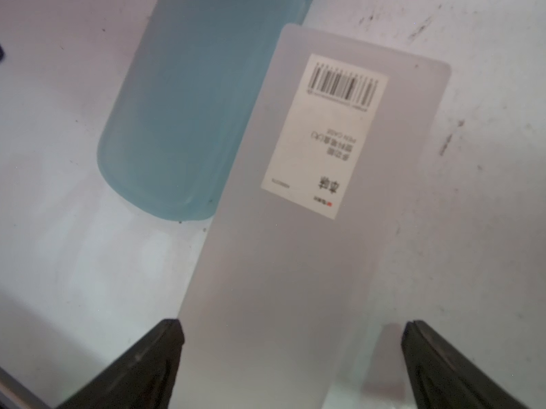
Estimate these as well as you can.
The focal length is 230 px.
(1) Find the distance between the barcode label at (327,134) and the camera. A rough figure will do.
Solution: Roughly 93 millimeters.
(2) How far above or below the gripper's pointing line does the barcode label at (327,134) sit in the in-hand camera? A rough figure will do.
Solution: Up: 70 millimeters.
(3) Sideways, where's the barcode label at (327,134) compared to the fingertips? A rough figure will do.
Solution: Right: 10 millimeters.
